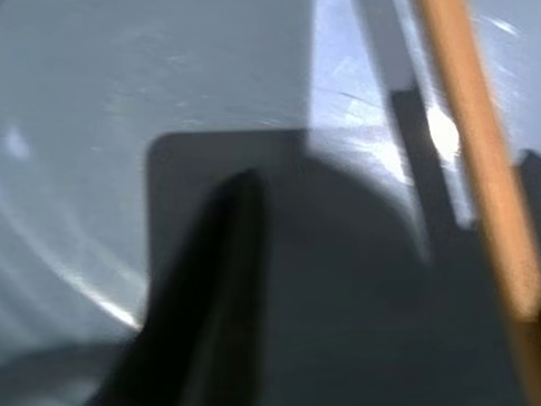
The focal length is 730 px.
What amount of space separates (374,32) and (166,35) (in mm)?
38

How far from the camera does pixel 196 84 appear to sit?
0.14 m

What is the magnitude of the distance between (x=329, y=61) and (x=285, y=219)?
0.03 meters

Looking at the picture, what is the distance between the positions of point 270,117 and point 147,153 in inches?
0.94

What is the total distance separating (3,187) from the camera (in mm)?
141

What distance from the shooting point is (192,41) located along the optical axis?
0.448 feet

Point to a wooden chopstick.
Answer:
[462,95]

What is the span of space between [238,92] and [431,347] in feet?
0.20

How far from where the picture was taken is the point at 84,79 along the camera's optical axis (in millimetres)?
139

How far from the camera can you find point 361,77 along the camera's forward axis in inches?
5.26

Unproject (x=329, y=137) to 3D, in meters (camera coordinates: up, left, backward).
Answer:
(0.012, -0.011, -0.135)

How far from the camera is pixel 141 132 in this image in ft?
0.46

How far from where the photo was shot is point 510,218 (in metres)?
0.11

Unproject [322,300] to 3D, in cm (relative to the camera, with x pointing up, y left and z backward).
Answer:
(-1.8, -1.0, -13.8)

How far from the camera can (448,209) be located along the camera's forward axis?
134mm
